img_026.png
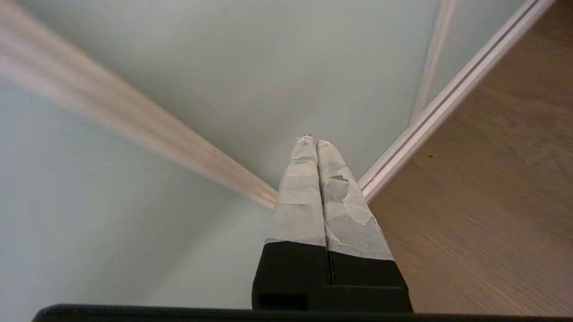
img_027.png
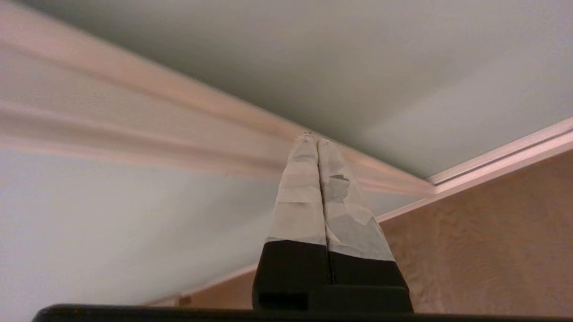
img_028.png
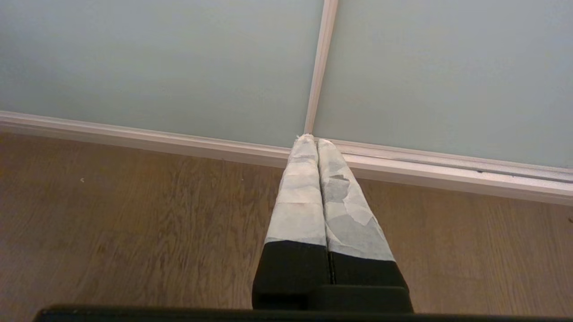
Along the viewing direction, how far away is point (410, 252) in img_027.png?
From the lens, point (410, 252) in img_027.png is about 739 millimeters away.
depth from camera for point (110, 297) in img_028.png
The z-distance from the camera to point (110, 297) in img_028.png is 598 millimeters.
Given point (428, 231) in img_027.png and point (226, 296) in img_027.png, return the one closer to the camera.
Point (428, 231) in img_027.png and point (226, 296) in img_027.png differ in depth, and the closer of them is point (428, 231) in img_027.png.
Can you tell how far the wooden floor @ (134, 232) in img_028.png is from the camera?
The depth of the wooden floor @ (134, 232) in img_028.png is 663 millimeters.
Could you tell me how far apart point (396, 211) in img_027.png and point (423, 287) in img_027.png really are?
The vector from point (396, 211) in img_027.png to point (423, 287) in img_027.png has a length of 193 millimeters.
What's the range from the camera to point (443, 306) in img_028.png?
Point (443, 306) in img_028.png appears at a camera distance of 622 millimeters.
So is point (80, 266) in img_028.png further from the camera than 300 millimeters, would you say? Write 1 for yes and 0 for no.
1
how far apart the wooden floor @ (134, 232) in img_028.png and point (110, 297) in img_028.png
The Euclidean distance from the wooden floor @ (134, 232) in img_028.png to point (110, 297) in img_028.png measures 137 millimeters.
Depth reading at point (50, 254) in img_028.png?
The photo places point (50, 254) in img_028.png at a depth of 642 millimeters.
